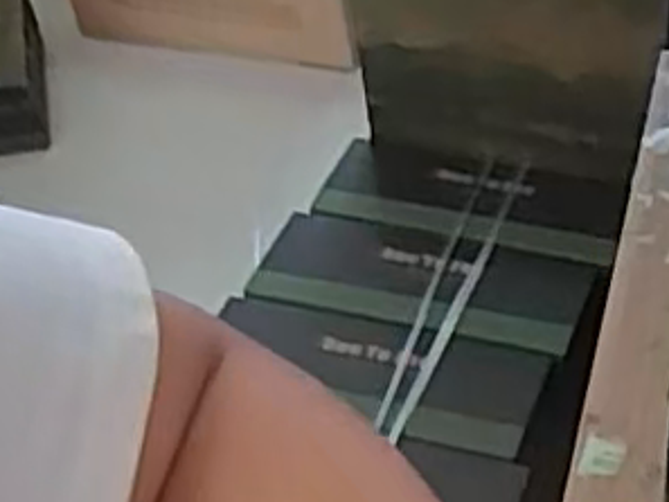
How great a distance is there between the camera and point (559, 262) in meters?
1.34

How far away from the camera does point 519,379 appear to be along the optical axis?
4.132 ft

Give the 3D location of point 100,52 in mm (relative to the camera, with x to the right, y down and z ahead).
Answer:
(-428, -370, 2753)

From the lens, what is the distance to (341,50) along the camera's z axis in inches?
97.02

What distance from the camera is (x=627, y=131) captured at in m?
1.38

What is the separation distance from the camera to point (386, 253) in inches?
54.65

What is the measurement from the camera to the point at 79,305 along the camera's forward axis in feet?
1.17

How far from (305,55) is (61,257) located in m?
2.16

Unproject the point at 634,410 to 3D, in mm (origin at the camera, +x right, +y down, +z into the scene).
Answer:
(201, 107, 886)

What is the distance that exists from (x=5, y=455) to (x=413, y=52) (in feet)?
3.76

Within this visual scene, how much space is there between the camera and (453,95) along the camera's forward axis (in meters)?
1.45

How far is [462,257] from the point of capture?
1367 mm

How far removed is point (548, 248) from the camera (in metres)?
1.36

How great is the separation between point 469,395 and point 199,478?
2.828ft

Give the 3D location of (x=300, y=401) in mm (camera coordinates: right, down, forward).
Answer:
(-9, 45, 410)
